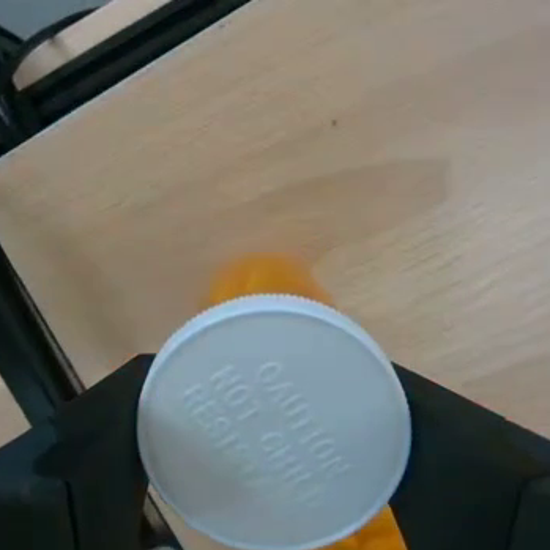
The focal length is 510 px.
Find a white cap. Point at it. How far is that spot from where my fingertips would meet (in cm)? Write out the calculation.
Where the fingertips would meet: at (261, 377), depth ~ 11.0 cm
White cap: at (275, 426), depth ~ 8.2 cm
Ahead = object depth - fingertip depth = 8.2 - 11.0 = -2.8 cm
Right of the fingertips ~ 0.0 cm
Down from the fingertips ~ 0.3 cm
Straight-line distance = sqrt(ahead**2 + right**2 + down**2) = sqrt((-2.8)**2 + 0.0**2 + 0.3**2) = 2.8 cm
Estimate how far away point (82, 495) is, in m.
0.062
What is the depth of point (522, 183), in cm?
15.2
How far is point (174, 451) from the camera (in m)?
0.084
